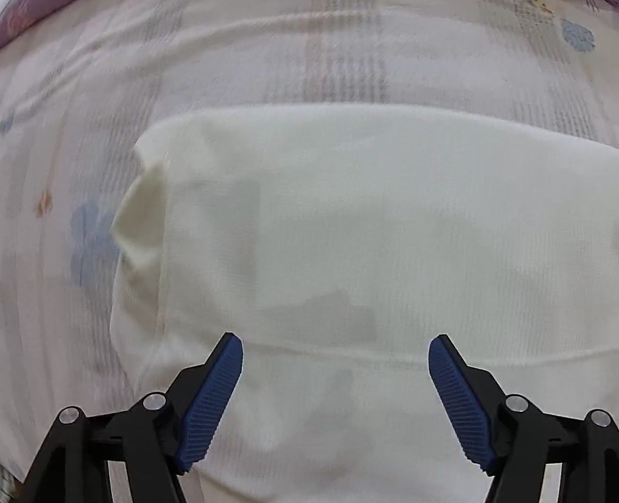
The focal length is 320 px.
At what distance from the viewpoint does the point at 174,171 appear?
0.280 meters

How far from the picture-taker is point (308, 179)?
265 mm

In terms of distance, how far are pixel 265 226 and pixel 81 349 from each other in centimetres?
27.0

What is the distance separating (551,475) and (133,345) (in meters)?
0.440

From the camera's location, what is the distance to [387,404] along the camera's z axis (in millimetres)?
242

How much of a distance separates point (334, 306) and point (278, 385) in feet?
0.273

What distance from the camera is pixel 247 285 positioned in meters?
0.252

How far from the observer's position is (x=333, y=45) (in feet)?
0.923

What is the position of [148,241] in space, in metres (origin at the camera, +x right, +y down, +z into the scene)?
(-0.153, -0.010, 0.275)

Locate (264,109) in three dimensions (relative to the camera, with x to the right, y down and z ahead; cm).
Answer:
(-4.4, -13.4, 27.8)

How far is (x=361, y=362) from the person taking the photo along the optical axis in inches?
9.80

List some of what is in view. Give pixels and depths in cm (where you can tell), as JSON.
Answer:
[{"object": "cream-white garment", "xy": [387, 245], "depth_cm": 25.2}, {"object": "bed sheet", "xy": [49, 156]}]

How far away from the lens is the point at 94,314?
28.9cm

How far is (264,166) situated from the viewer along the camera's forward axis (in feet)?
0.881

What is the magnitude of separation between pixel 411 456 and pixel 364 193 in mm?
238
